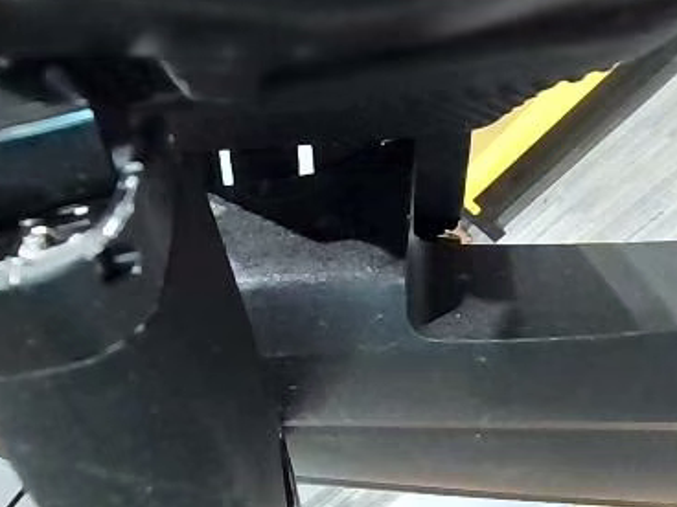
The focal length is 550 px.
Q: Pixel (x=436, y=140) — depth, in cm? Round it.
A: 10 cm
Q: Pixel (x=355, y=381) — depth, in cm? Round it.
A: 9 cm
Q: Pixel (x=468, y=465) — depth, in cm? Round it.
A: 11 cm
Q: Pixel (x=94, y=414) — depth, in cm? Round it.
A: 6 cm
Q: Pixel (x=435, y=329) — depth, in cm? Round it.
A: 9 cm
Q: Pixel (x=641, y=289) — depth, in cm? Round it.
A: 10 cm
